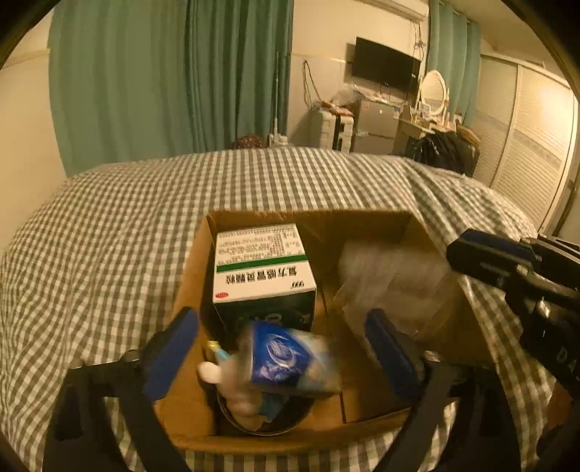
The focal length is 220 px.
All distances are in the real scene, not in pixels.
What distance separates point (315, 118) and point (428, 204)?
5.200 feet

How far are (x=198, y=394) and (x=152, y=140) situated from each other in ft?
4.48

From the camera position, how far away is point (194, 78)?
1395 mm

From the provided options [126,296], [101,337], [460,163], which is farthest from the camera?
[460,163]

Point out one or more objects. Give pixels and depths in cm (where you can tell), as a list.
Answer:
- grey checked bedspread [109, 225]: 30.7 cm
- round dark container [261, 414]: 12.5 cm
- small white toy [225, 374]: 13.4 cm
- cardboard box [192, 269]: 15.0 cm
- packet [392, 287]
- blue tissue pack [290, 358]

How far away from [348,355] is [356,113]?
1.79 m

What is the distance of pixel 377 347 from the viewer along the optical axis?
87mm

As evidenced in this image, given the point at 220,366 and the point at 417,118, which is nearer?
the point at 220,366

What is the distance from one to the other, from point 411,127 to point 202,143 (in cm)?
192.2

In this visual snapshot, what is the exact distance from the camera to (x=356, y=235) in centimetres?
21.5

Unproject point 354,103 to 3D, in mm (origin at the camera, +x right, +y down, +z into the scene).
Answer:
(588, -1165, 1458)

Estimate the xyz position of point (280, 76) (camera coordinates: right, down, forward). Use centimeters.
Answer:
(-0.9, -150.5, 153.5)

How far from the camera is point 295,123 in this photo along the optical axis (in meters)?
1.80

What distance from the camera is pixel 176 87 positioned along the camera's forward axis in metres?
1.24

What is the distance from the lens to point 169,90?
44.52 inches

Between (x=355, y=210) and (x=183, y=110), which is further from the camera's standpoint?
(x=183, y=110)

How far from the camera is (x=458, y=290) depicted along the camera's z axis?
0.442 ft

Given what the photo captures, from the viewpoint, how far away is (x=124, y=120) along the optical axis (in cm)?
72.5
